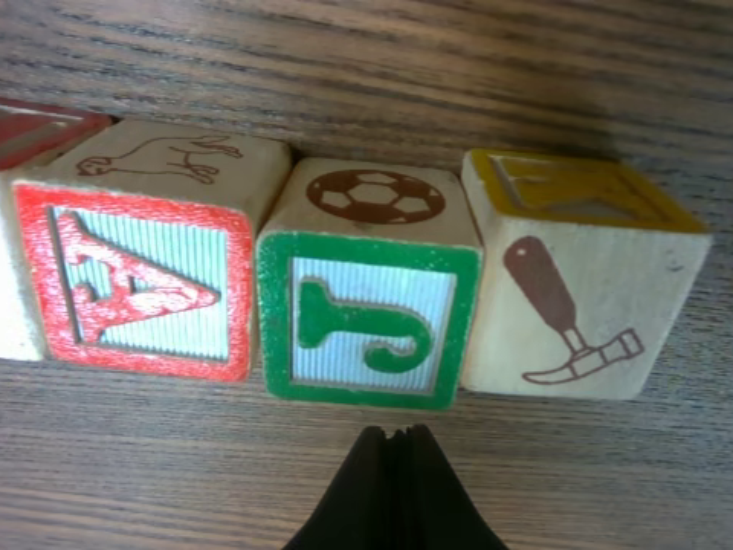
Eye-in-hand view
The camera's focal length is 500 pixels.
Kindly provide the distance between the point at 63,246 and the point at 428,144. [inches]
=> about 2.3 inches
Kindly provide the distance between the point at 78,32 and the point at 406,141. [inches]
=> about 2.2 inches
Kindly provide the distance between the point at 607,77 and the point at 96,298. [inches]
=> about 3.4 inches
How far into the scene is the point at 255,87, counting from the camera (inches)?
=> about 3.3 inches
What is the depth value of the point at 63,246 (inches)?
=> about 2.6 inches
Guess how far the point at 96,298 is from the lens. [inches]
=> about 2.8 inches
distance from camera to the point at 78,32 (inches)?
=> about 3.2 inches
